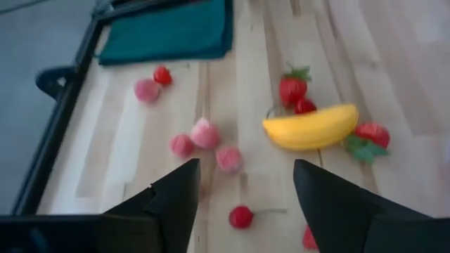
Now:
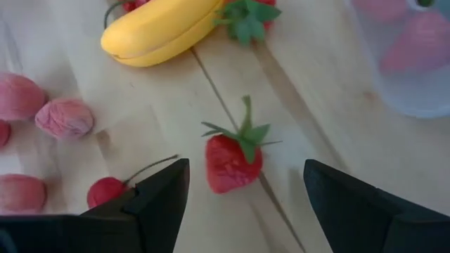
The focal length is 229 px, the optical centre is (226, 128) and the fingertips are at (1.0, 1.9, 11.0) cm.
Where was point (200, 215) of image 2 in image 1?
out of view
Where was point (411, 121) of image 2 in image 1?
out of view
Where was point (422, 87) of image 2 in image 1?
out of view
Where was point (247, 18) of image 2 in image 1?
[363, 148]
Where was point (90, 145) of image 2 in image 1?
[234, 179]
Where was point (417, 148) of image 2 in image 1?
out of view
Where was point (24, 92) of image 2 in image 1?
[214, 135]
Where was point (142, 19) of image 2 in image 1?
[298, 126]
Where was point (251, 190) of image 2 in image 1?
out of view
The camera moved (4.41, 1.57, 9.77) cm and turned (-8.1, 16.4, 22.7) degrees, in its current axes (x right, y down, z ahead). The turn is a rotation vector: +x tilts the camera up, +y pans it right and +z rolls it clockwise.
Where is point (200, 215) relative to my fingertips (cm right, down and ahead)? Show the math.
In image 1: out of view, so can't triangulate
Estimated depth ≈ 13.2 cm
Right of the camera = (x − centre x) × depth / focal length = (200 − 226) × 13.2 / 229 = -1.5 cm
Down from the camera = (y − centre y) × depth / focal length = (215 − 128) × 13.2 / 229 = 5.0 cm
Offset = (right, down, depth) − fingertips = (-1.5, 5.0, 13.2) − (1.0, 1.9, 11.0) = (-2.5, 3.1, 2.2) cm
Between the fingers? no
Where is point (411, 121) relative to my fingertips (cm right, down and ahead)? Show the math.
In image 1: out of view, so can't triangulate
Estimated depth ≈ 12.9 cm
Right of the camera ≈ 10.6 cm
Down from the camera ≈ -0.4 cm
Offset = (right, down, depth) − fingertips = (10.6, -0.4, 12.9) − (1.0, 1.9, 11.0) = (9.6, -2.3, 1.9) cm
Between the fingers? no
